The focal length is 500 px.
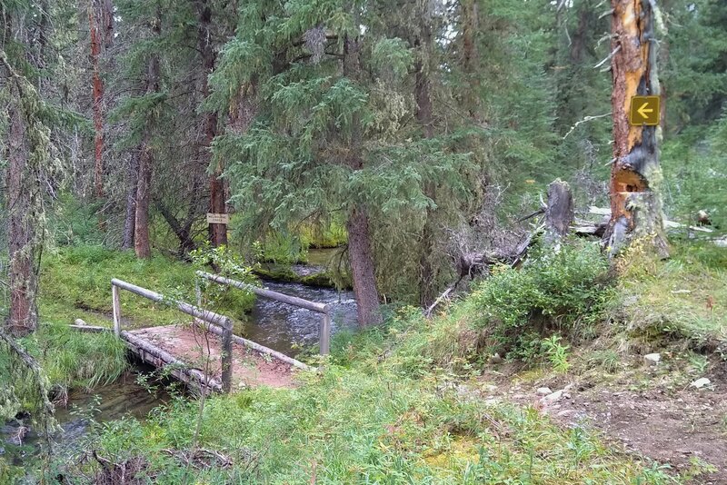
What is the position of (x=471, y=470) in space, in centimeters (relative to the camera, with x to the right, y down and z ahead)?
(56, 118, 260)

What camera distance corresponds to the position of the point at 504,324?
4695 millimetres

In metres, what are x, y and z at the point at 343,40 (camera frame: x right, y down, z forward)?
(-0.31, -3.16, 7.83)

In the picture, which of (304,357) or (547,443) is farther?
(304,357)

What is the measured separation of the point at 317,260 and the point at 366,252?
8436 millimetres

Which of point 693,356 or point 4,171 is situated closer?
point 693,356

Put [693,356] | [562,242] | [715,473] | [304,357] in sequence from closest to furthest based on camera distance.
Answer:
[715,473]
[693,356]
[562,242]
[304,357]

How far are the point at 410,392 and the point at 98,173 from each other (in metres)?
13.3

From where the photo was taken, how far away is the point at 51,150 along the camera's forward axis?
4.29 meters

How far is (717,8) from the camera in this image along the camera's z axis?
18531 millimetres

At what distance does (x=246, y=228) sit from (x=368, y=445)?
6.20 metres

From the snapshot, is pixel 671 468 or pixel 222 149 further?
pixel 222 149

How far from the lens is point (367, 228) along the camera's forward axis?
8516mm

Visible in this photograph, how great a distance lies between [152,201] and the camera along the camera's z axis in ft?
43.8

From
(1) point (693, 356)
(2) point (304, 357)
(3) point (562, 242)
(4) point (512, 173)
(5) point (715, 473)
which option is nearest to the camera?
(5) point (715, 473)

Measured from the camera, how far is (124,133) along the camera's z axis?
12.4 meters

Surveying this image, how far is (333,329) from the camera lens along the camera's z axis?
1005 cm

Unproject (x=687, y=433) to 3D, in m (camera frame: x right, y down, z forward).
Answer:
(1.85, 1.09, 2.85)

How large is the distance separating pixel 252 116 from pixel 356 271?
3.47 metres

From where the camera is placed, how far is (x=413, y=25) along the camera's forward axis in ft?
27.2

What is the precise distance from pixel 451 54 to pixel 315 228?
3.90m

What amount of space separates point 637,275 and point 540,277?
855mm

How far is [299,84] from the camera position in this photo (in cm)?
724
